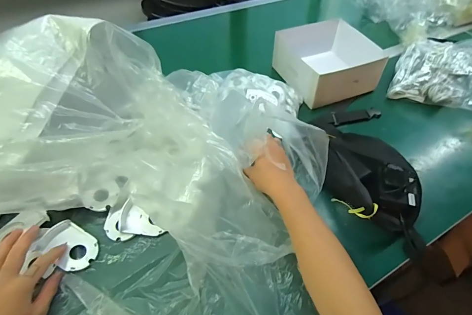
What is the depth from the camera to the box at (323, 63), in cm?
73.6
